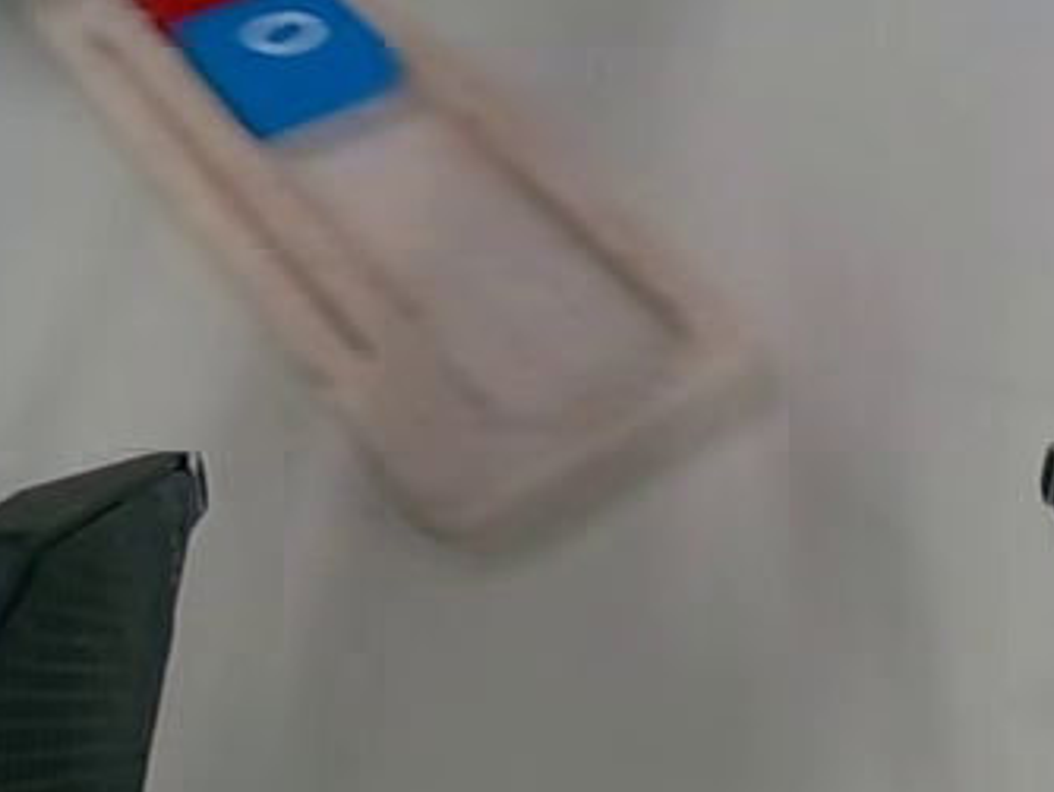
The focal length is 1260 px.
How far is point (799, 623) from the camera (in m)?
0.177
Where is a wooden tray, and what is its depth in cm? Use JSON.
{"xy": [493, 323], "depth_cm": 20.7}
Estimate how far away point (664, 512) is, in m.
0.187
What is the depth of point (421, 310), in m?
0.208
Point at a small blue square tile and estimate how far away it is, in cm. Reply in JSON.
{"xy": [288, 52], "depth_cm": 24.2}
